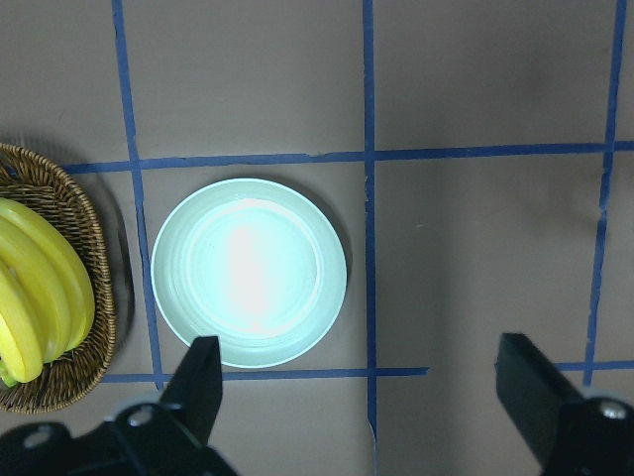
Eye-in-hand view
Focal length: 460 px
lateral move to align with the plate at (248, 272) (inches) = 3.9 left
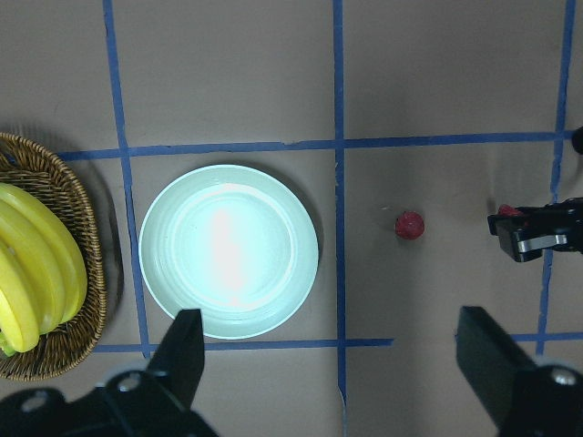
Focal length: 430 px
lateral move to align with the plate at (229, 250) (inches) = 3.9 left
